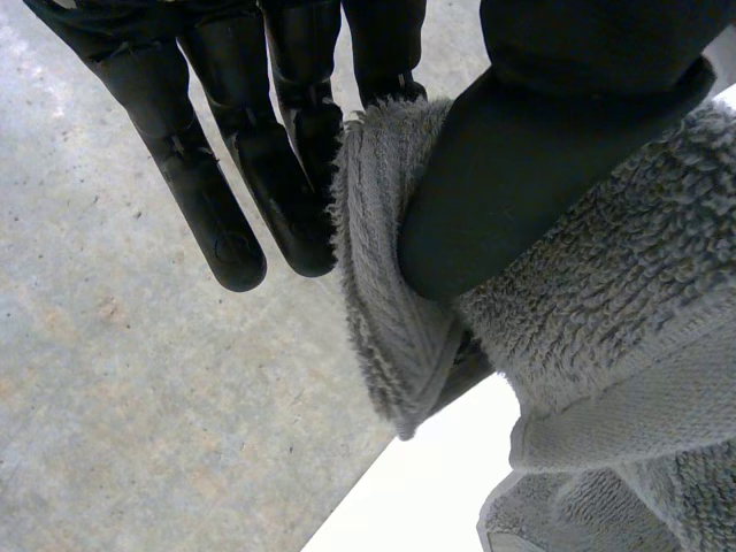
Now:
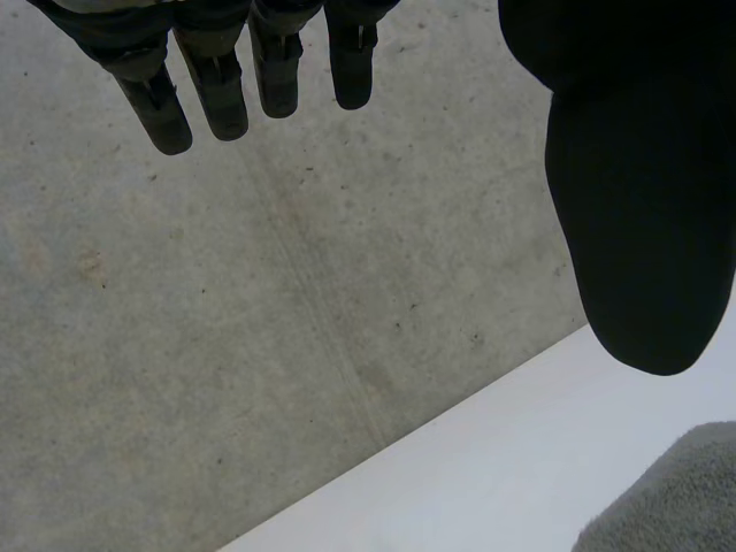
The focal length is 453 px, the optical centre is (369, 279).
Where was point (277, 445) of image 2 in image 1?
[338, 417]
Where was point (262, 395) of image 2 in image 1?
[308, 376]
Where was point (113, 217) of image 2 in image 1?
[114, 262]
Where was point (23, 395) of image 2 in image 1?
[90, 448]
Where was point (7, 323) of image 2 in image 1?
[52, 388]
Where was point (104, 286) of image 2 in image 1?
[128, 326]
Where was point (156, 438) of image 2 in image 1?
[226, 447]
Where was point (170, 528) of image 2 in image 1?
[268, 524]
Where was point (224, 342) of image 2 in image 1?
[256, 340]
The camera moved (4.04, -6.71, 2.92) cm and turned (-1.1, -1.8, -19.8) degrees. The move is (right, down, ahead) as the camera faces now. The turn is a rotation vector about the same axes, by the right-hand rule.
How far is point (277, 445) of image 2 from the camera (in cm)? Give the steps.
Same point in image 1: (338, 417)
Lens distortion: small
Without the rotation = (338, 417) rotated by (1.1, 1.8, 19.8) degrees = (309, 391)
Parallax in y = 391 - 445 = -54 px
Pixels from centre = 391 - 279 = 112 px
Depth = (focal length · move down - pixels from centre · move ahead) / parallax = (453 · (-6.71) - 112 · 2.92) / (-54) = (-3039.63 - 327.04) / (-54) = -3366.67 / (-54) = 62.3 cm
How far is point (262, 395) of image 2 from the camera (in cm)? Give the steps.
Same point in image 1: (308, 376)
Lens distortion: small
Without the rotation = (308, 376) rotated by (1.1, 1.8, 19.8) degrees = (295, 343)
Parallax in y = 343 - 395 = -52 px
Pixels from centre = 343 - 279 = 64 px
Depth = (focal length · move down - pixels from centre · move ahead) / parallax = (453 · (-6.71) - 64 · 2.92) / (-52) = (-3039.63 - 186.88) / (-52) = -3226.51 / (-52) = 62.0 cm
